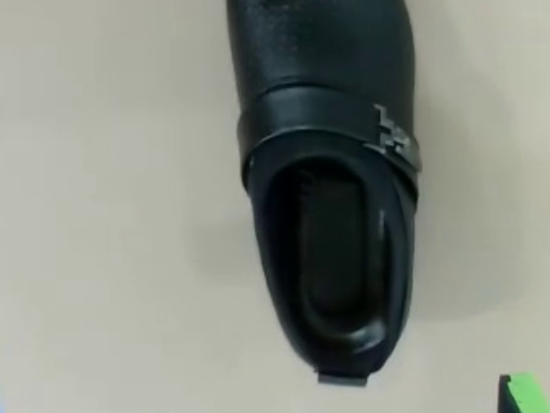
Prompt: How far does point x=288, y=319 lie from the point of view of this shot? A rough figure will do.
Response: 28cm.

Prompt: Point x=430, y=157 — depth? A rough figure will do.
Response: 33cm.

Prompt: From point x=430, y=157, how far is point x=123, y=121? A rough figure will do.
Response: 18cm.

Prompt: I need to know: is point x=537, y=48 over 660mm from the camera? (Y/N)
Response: N.

